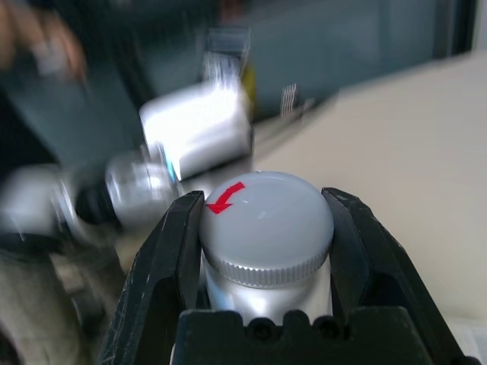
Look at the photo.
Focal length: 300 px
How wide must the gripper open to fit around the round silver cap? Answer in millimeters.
From the image, the width of the round silver cap is estimated at 47 mm.
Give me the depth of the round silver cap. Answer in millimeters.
The round silver cap lies at roughly 107 mm from the camera.
